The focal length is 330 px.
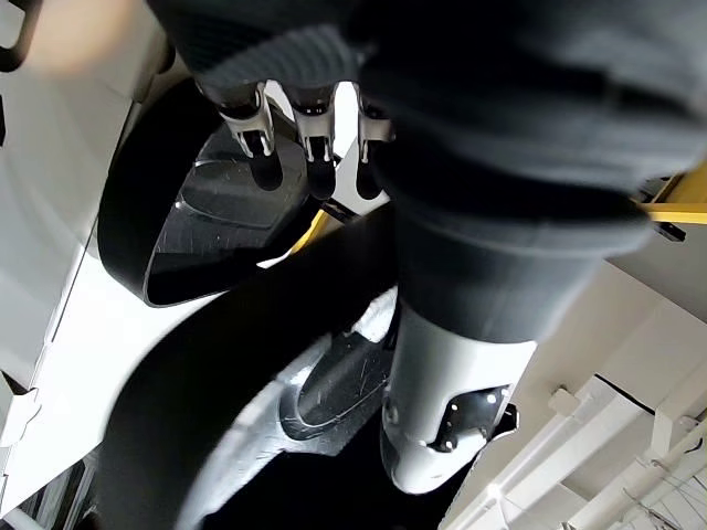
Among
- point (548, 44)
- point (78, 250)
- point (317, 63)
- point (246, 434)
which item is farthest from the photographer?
point (78, 250)

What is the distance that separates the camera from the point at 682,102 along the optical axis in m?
0.049

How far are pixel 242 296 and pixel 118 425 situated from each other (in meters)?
0.052

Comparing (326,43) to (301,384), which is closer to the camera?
(326,43)

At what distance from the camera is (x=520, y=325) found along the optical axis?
0.073 metres

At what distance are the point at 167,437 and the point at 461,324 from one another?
0.086 metres

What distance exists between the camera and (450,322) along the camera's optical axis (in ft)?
0.256

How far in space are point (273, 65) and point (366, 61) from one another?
23 mm

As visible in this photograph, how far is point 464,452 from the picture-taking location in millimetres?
103

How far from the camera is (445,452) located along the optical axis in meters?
0.104

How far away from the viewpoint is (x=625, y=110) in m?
0.048

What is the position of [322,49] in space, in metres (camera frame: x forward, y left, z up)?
(0.061, 0.008, 0.041)

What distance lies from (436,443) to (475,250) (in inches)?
2.79

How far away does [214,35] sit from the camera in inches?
2.62

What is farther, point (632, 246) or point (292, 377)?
point (292, 377)

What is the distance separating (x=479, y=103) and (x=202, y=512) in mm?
123

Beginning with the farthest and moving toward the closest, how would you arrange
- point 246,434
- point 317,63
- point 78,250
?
point 78,250, point 246,434, point 317,63

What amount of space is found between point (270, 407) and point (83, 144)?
17.7cm

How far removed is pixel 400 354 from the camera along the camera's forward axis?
0.324 ft

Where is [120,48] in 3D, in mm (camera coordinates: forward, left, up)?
(159, 117, 108)

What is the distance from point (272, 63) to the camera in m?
0.069

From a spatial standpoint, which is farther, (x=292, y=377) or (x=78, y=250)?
(x=78, y=250)

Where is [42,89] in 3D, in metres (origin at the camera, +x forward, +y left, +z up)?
(0.169, 0.166, 0.094)
